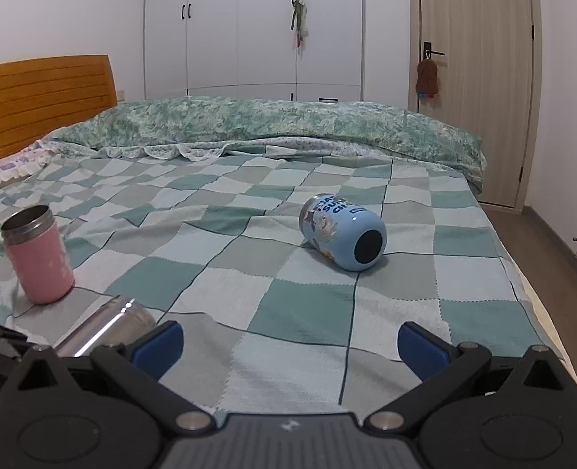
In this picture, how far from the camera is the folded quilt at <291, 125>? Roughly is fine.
The z-distance from the camera to the folded quilt at <291, 125> is 101 cm.
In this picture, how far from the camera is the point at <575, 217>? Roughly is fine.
The z-distance from the camera to the point at <575, 217> is 127 cm.
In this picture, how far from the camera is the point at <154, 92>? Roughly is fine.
The z-distance from the camera to the point at <154, 92> is 236 cm.
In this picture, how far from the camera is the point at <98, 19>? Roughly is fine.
The z-distance from the camera to the point at <98, 19> is 167 cm.
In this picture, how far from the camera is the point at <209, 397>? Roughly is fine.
The z-distance from the camera to the point at <209, 397> is 24 cm.
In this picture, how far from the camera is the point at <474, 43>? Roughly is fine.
The z-distance from the camera to the point at <474, 43> is 160 cm.
